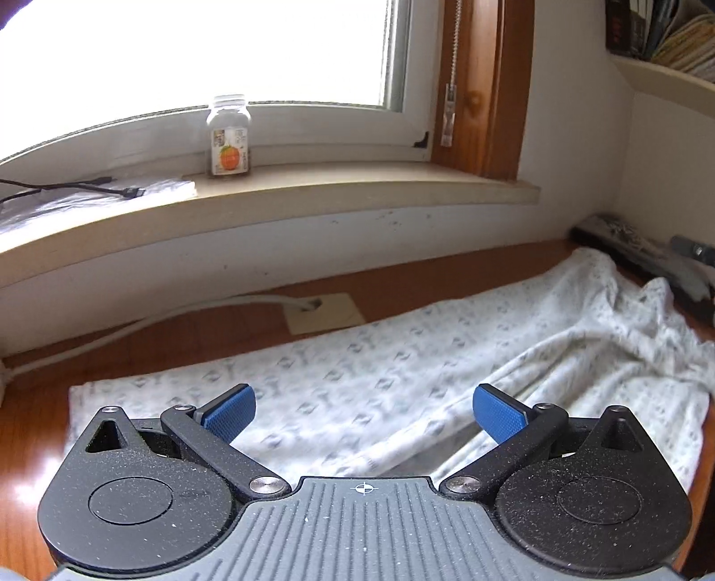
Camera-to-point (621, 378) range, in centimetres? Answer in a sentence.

From the lens, point (621, 378) is about 22.5 cm away.

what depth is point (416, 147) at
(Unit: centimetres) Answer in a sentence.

Measured from the camera, point (416, 147) is 45.5 cm away.

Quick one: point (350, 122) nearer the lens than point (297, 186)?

No.

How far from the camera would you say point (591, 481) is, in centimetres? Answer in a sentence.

From the lens, point (591, 481) is about 5.1 cm away.

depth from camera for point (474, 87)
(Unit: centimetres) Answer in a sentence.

Along the camera's viewing axis, point (474, 87) is 36.7 cm out.

